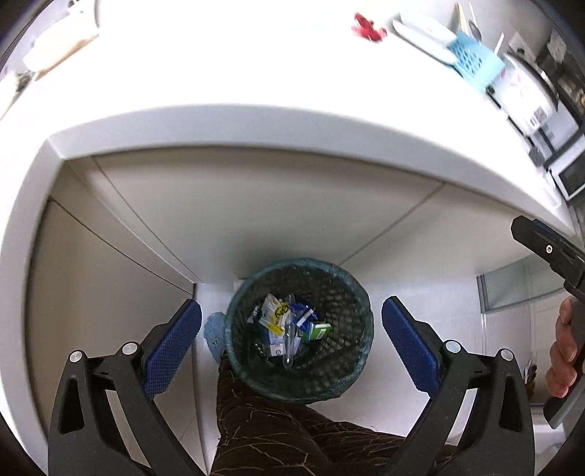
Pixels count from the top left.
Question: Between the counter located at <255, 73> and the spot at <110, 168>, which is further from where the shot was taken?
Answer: the spot at <110, 168>

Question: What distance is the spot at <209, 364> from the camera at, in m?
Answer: approximately 0.721 m

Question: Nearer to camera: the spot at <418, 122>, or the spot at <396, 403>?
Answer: the spot at <418, 122>

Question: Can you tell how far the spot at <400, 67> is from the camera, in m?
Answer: approximately 0.184 m

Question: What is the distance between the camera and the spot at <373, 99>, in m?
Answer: approximately 0.142 m

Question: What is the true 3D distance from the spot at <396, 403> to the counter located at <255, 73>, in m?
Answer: approximately 1.167 m

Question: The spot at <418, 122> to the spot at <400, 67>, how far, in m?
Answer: approximately 0.117 m

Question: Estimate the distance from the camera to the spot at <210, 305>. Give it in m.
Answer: approximately 0.795 m

